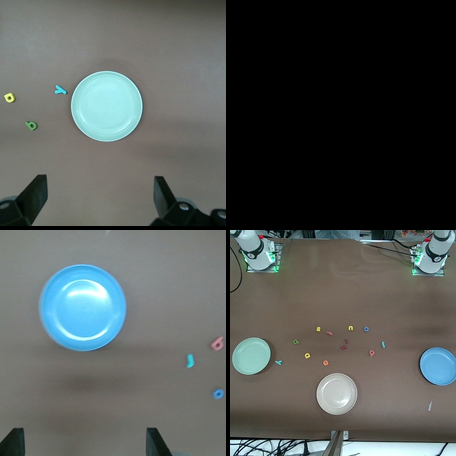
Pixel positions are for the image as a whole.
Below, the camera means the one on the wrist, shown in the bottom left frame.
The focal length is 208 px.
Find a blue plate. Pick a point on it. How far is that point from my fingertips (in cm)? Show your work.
Where the fingertips would meet: at (85, 432), depth ≈ 16.4 cm
Blue plate: at (83, 307), depth ≈ 49.8 cm
Forward = object depth - fingertip depth = 49.8 - 16.4 = 33.4 cm
Right of the fingertips ≈ -2.8 cm
Down from the fingertips ≈ -17.4 cm
Distance = √(forward² + right² + down²) = √(33.4² + (-2.8)² + (-17.4)²) = 37.8 cm
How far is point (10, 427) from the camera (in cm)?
57.3
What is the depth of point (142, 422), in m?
0.570
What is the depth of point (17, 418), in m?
0.568
